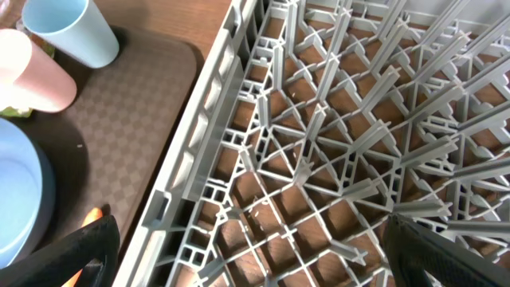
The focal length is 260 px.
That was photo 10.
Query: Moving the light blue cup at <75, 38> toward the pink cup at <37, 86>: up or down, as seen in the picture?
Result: down
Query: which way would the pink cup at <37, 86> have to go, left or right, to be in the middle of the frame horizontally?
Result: right
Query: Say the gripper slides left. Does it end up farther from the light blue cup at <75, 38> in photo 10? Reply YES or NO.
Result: NO
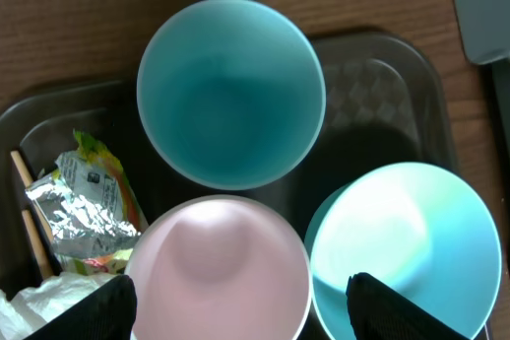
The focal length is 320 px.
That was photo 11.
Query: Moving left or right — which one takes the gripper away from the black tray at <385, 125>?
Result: left
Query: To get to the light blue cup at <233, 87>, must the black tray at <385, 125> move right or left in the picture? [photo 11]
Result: left
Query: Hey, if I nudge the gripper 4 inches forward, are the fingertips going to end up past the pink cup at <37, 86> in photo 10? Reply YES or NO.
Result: NO
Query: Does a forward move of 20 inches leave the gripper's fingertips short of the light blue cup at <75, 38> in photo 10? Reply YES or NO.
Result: NO
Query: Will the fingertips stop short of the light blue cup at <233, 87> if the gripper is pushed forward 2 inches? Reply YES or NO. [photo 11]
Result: YES
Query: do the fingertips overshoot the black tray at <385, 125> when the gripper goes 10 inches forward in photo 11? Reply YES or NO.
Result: YES
